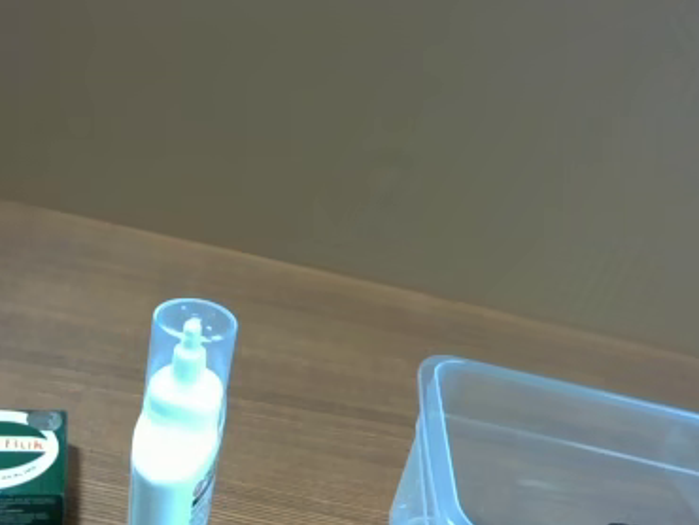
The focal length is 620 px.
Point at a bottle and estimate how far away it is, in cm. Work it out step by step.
Pixel: (178, 429)
Opposite edges: (132, 457), (214, 470)
Size in the image = √((214 − 132)² + (470 − 457)²) = 83 px
Real size ≈ 2.9 cm
Depth = focal length × real size ÷ size in the image = 620 × 2.9 ÷ 83 = 21.7 cm
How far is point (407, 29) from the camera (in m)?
0.50
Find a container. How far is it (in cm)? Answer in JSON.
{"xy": [548, 457], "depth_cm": 32.8}
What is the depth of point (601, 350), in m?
0.59
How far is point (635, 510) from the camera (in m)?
0.34
